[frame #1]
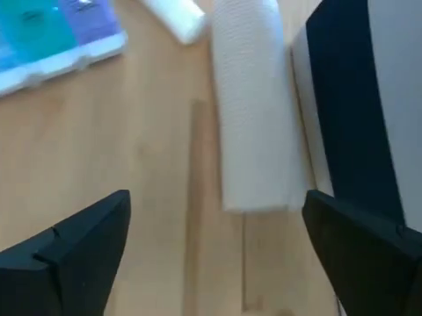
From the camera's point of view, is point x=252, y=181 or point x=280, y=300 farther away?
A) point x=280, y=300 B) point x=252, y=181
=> A) point x=280, y=300
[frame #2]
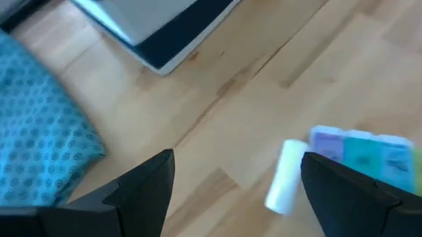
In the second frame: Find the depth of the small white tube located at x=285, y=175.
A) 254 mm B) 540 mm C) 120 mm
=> A) 254 mm
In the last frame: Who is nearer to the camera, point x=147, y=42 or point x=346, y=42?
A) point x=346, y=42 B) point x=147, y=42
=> B) point x=147, y=42
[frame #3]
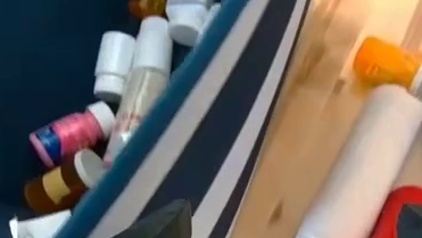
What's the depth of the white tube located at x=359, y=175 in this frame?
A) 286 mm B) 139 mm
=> A) 286 mm
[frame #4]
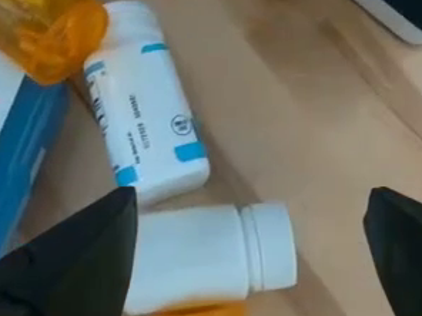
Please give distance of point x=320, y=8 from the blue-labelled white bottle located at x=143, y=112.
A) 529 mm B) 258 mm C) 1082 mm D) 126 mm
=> D) 126 mm
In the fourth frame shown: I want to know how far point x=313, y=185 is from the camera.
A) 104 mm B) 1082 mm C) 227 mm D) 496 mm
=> C) 227 mm
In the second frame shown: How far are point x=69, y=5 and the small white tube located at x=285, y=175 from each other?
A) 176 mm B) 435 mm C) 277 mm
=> B) 435 mm
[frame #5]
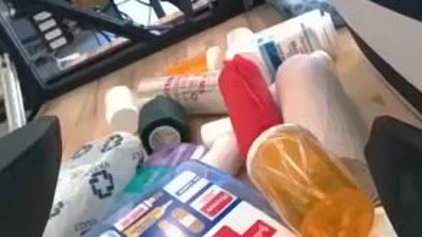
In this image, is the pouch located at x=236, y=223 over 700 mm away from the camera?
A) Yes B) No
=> B) No
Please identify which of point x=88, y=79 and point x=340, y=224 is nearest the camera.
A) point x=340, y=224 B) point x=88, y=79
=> A) point x=340, y=224
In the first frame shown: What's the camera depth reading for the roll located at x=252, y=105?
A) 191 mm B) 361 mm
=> A) 191 mm
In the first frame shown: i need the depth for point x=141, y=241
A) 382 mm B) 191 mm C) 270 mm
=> B) 191 mm
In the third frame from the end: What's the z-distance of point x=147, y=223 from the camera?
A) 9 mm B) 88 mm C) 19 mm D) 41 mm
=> B) 88 mm
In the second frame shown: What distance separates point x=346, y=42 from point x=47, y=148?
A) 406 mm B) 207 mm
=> A) 406 mm
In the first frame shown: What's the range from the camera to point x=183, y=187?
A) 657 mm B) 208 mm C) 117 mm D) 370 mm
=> B) 208 mm
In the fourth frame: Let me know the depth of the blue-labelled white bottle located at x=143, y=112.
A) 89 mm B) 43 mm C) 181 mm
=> C) 181 mm
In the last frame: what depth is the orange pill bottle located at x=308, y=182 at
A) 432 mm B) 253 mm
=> B) 253 mm
